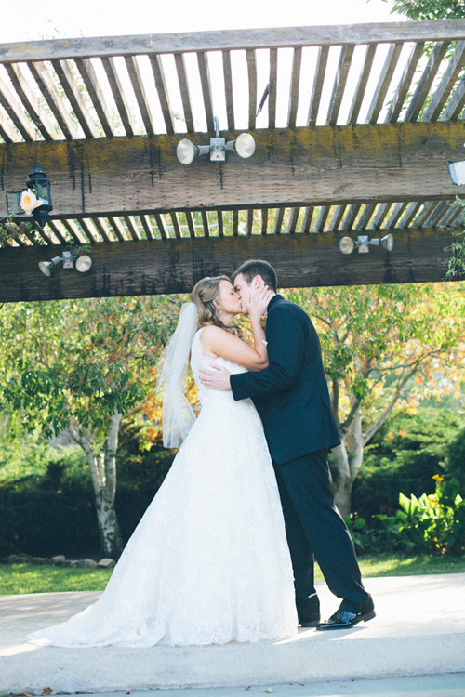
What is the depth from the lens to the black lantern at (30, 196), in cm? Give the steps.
Edge pixels: (39, 167), (39, 225)
Physical size across the view ≈ 36.5 cm
Apparent size = 225 − 167 = 58 px
Focal length ≈ 690 px
Distance = focal length × physical size ÷ apparent size = 690 × 36.5 ÷ 58 = 434.2 cm
